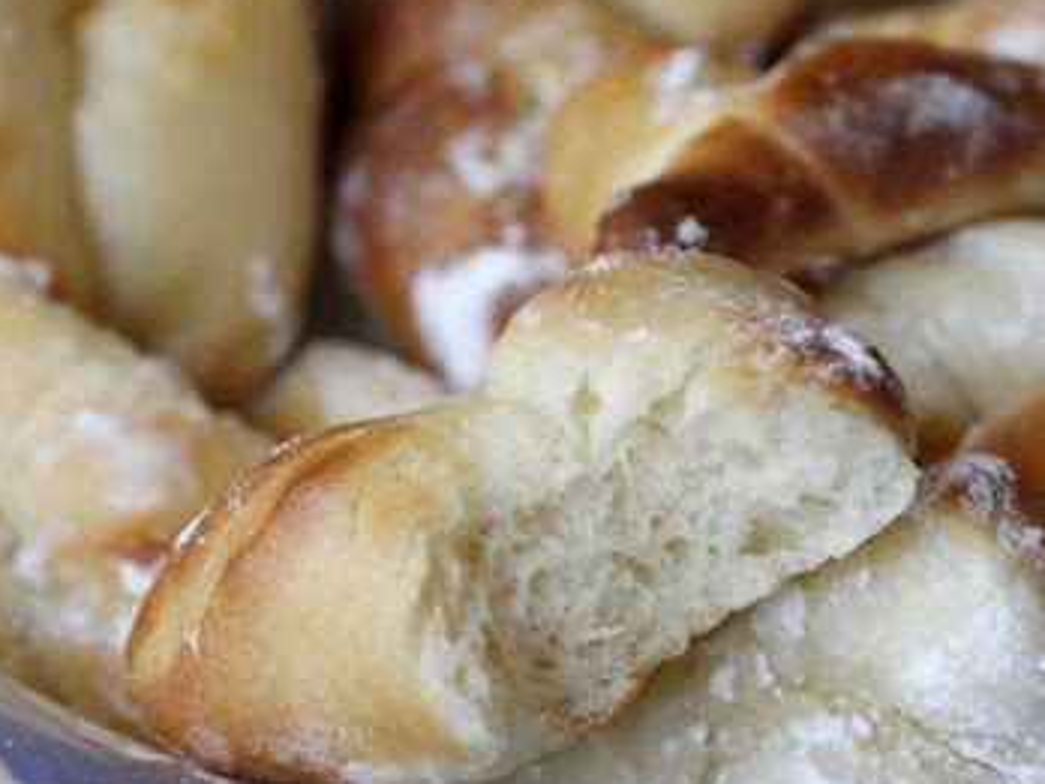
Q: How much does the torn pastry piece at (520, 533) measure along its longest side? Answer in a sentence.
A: I'd guess 75 millimetres.
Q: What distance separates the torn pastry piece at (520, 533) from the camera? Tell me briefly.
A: Roughly 361 millimetres.
